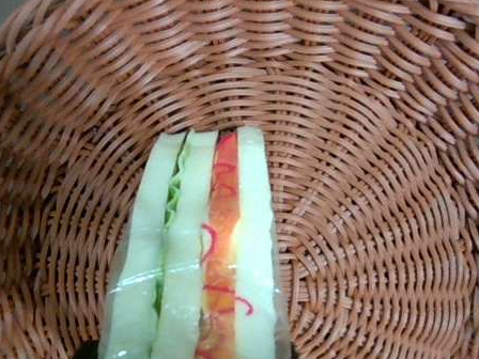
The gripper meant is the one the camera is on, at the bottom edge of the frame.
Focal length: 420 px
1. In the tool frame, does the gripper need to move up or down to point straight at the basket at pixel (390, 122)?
up
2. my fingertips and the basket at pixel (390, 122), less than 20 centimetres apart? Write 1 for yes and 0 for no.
1
